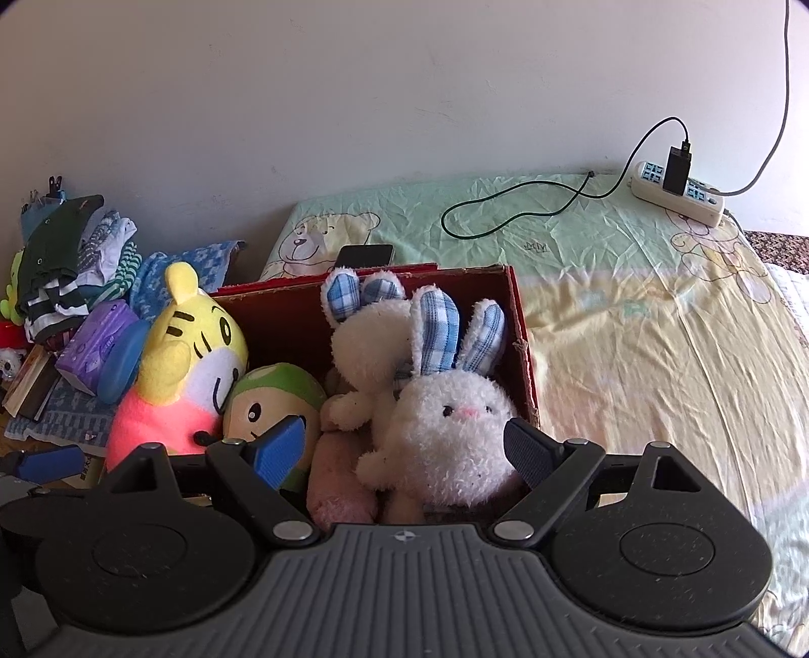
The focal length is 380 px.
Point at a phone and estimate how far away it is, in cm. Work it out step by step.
Position in the image: (364, 256)
Opposite edges: (337, 257), (393, 255)
Span in the image = sqrt((393 - 337)^2 + (257 - 255)^2) = 56 px
Physical span ≈ 7.4 cm
Distance from the camera = focal length * physical span / span in the image = 380 * 7.4 / 56 = 50.2 cm
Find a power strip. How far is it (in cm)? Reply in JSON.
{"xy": [674, 204], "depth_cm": 45.8}
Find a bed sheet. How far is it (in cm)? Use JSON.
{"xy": [632, 314], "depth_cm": 35.8}
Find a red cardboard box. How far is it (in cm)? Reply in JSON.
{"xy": [521, 324], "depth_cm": 22.4}
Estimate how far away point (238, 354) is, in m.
0.273
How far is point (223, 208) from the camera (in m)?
0.647
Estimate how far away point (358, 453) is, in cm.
22.8
